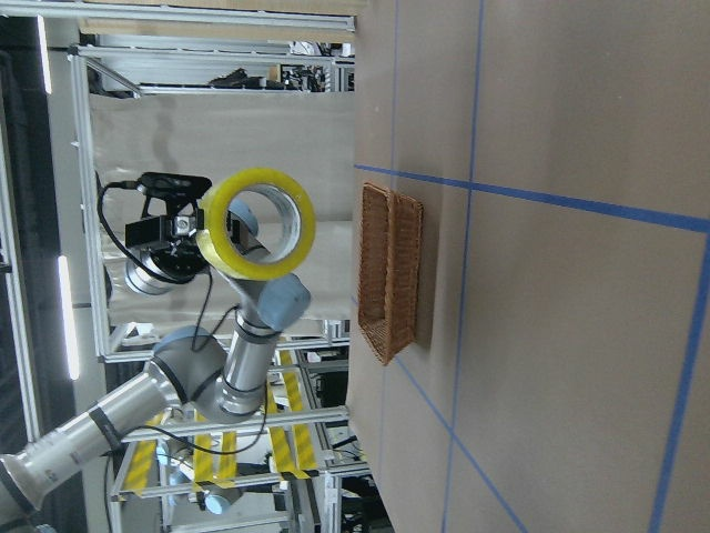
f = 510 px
> Which is further off, pixel (314, 168) or pixel (398, 341)? Answer in a sentence.
Pixel (314, 168) is further.
> Taking depth into account, what's the distance between pixel (247, 34) and pixel (575, 168)? Tell me briefly.
Just about 1.32 m.
> How much distance lies between pixel (398, 341) and pixel (78, 97), point to point? Tell me briefly.
Close to 1.55 m.
> How long would a straight line from pixel (345, 197) to pixel (523, 37) be? Tell me briefly.
Straight line: 1.44 m.
> What is the depth value of pixel (523, 37)? Tell me briefly.
Looks like 0.58 m.
> does pixel (247, 34) sit further than 0.7 m away from the lens
yes
> how far away is pixel (78, 97) from the camera in this shot
Answer in a sentence.
I'd say 1.81 m.
